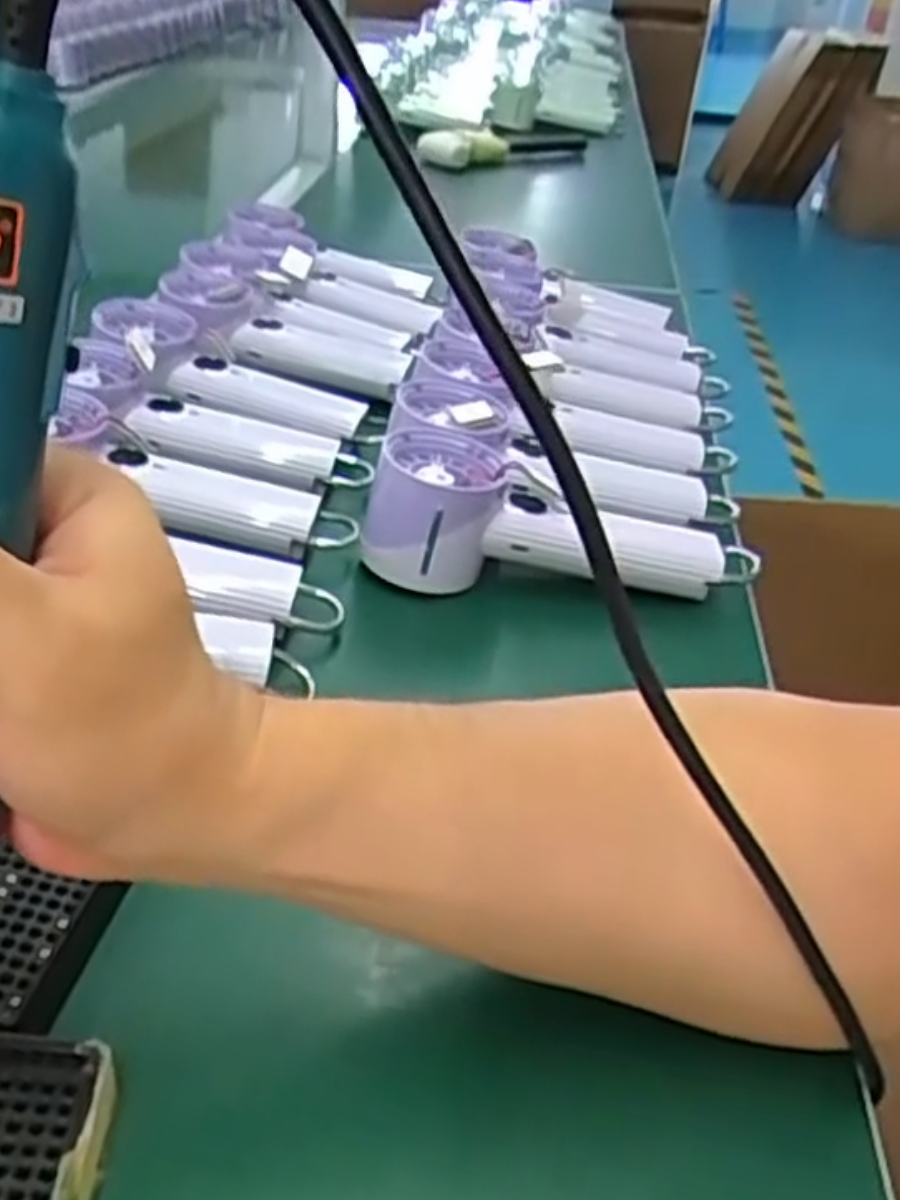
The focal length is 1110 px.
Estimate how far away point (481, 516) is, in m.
0.525
